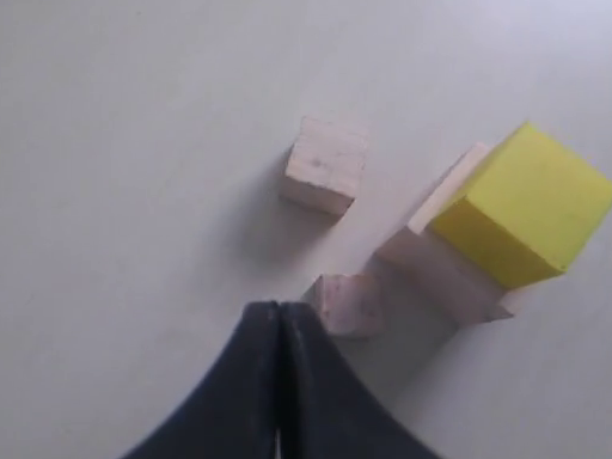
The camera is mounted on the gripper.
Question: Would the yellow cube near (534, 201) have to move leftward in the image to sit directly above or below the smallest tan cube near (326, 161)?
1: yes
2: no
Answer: 1: yes

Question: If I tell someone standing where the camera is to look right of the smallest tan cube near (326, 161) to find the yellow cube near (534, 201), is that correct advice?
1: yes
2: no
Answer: 1: yes

